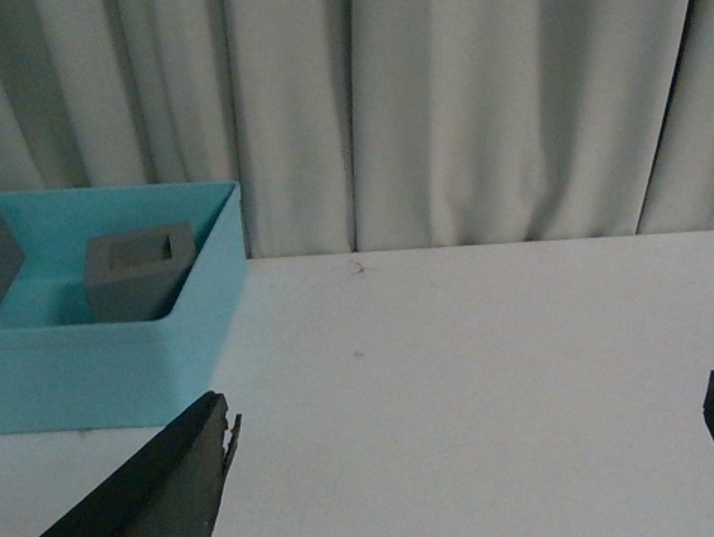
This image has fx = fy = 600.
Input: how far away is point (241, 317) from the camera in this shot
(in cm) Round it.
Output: About 59 centimetres from the camera.
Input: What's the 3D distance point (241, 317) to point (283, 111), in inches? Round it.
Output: It comes to 8 inches.
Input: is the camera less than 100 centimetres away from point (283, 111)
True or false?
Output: true
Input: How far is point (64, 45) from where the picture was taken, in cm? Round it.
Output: Point (64, 45) sits about 53 centimetres away.
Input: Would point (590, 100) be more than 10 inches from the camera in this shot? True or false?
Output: true
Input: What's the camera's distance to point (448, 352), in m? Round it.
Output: Estimated at 0.53 metres.
